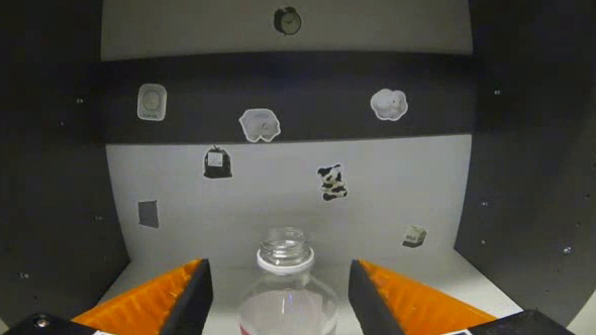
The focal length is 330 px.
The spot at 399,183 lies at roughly 15.5 in from the camera.
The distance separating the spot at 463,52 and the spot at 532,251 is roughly 11.1 in.
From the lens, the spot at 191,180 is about 15.2 in away.
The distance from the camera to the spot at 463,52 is 13.7 in.
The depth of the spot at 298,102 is 14.2 in.
